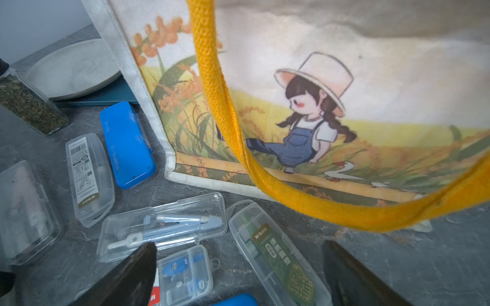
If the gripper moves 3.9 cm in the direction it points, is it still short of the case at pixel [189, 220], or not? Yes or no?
Yes

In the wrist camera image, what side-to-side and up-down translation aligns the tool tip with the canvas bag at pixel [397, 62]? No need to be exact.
8 cm to the right, 9 cm up

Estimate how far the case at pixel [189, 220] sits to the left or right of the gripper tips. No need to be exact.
6 cm to the left

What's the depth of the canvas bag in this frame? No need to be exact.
9 cm

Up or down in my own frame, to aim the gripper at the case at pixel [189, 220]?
Down

